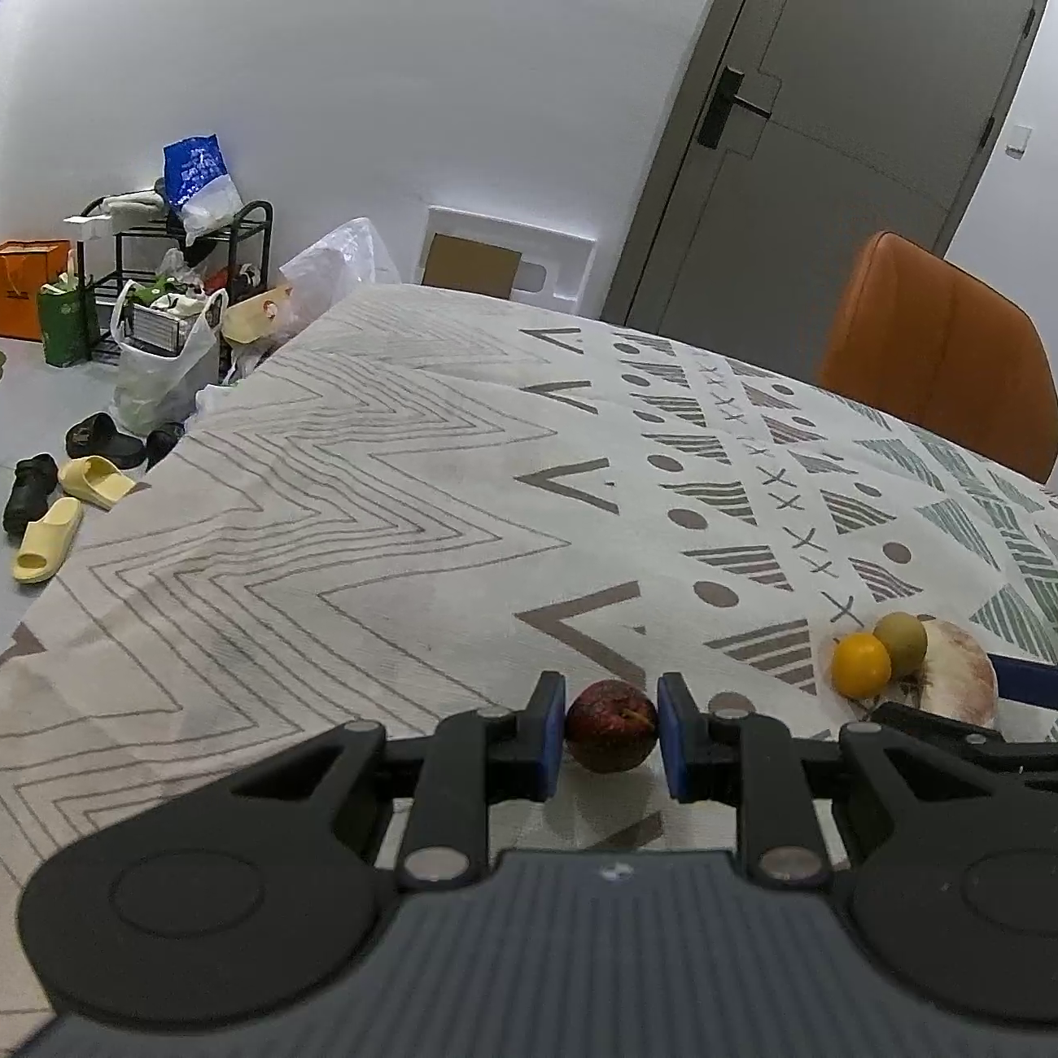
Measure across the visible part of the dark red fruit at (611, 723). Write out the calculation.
Actual span ≈ 2.2 cm
Opposite edges: (611, 679), (611, 771)
Span in the image = 771 - 679 = 92 px
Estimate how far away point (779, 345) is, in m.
1.659
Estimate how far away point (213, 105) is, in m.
1.059
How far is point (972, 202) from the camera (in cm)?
132.3
